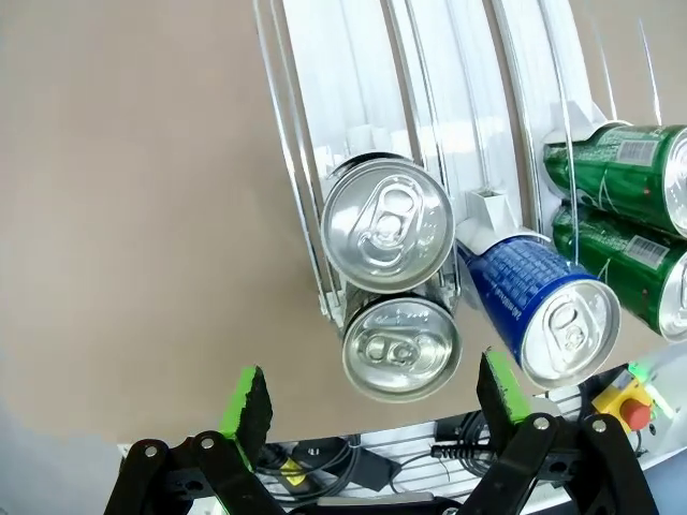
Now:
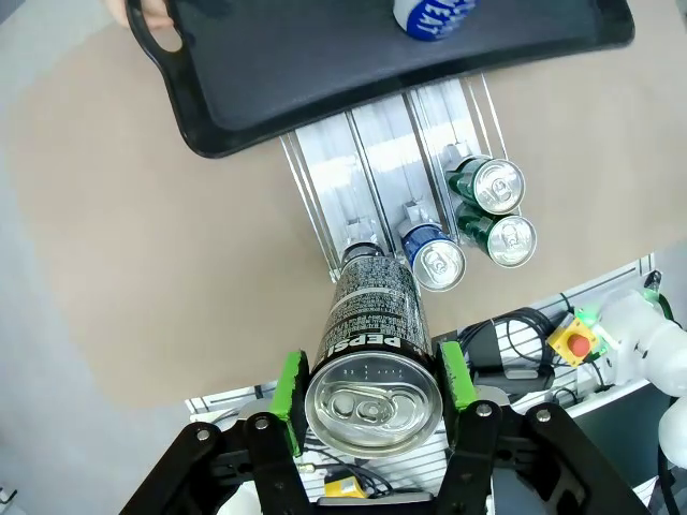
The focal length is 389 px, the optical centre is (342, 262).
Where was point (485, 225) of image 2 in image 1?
[650, 256]
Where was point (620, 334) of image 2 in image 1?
[678, 399]
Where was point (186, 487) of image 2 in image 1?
on the gripper
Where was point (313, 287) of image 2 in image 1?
[289, 314]
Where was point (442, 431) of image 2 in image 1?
hidden
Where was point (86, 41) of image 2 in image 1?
out of view
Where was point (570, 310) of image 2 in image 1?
[623, 363]
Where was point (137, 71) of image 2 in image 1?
out of view
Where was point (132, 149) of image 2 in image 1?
[40, 63]
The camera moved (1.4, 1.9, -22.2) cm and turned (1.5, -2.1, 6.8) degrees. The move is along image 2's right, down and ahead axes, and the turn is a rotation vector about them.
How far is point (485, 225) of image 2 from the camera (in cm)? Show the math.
Same point in image 1: (650, 256)
Lens distortion: too large to triangulate
Estimated depth ≈ 36.5 cm
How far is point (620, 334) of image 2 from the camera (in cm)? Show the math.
Same point in image 1: (678, 399)
Lens distortion: too large to triangulate
Estimated depth ≈ 59.0 cm
